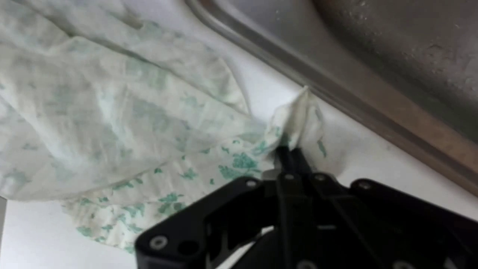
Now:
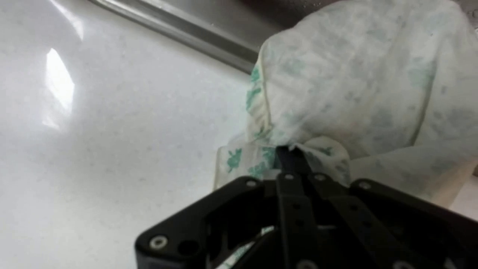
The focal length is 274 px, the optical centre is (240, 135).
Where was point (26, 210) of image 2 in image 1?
hidden
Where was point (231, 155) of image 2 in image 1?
hidden
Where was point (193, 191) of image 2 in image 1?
hidden
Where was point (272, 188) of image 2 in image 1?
on the gripper
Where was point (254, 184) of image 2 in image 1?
on the gripper
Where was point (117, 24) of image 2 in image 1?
[227, 46]
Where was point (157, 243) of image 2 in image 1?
on the gripper
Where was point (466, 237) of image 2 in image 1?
on the gripper
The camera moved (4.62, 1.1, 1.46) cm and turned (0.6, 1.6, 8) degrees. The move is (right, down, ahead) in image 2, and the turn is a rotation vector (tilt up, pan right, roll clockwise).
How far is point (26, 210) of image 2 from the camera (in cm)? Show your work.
In image 1: hidden, so can't triangulate
Depth by eye ~ 21.9 cm
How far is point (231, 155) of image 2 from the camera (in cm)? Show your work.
In image 1: hidden, so can't triangulate
Depth by eye ~ 17.0 cm
